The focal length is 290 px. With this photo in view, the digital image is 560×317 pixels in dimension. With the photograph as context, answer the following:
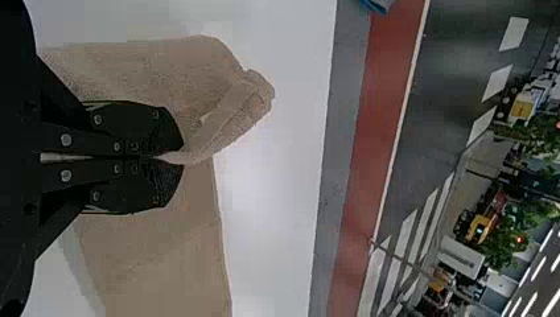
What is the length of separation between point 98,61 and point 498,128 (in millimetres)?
8662

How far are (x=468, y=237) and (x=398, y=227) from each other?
4429 millimetres

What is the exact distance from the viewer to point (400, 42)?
239.9cm

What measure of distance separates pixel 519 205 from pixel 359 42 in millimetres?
10917

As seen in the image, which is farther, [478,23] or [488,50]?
[488,50]

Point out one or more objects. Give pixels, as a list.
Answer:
- towel [231,115]

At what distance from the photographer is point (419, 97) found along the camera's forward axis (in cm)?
303.8

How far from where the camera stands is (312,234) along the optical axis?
64.9 centimetres

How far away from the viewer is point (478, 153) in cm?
642.2

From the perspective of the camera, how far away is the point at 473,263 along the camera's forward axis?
241.56 inches

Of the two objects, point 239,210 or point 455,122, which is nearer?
point 239,210

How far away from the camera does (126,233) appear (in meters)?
0.316

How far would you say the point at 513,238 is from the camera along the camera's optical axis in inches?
325.32

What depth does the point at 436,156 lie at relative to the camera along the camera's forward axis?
4.314 meters

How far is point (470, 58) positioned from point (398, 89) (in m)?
2.174

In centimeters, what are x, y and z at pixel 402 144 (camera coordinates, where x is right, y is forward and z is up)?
(134.4, 314.4, 14.0)

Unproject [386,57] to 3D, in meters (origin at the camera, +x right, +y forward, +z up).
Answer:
(0.864, 2.319, 0.813)
